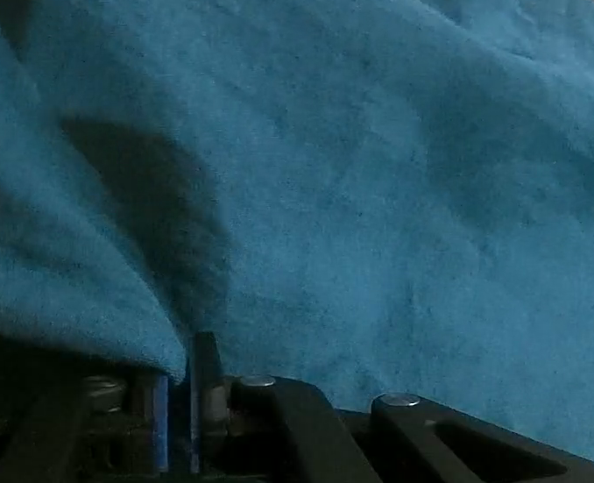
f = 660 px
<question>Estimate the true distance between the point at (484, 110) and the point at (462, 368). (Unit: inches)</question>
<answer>2.8 inches.</answer>
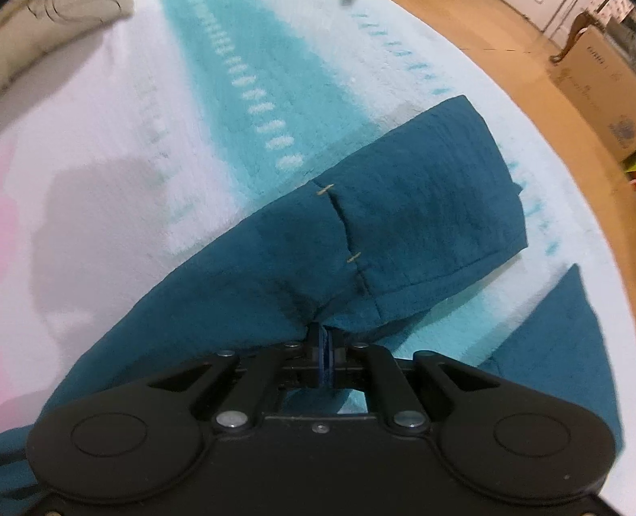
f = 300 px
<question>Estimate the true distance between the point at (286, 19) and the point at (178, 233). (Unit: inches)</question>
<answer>8.0 inches.</answer>
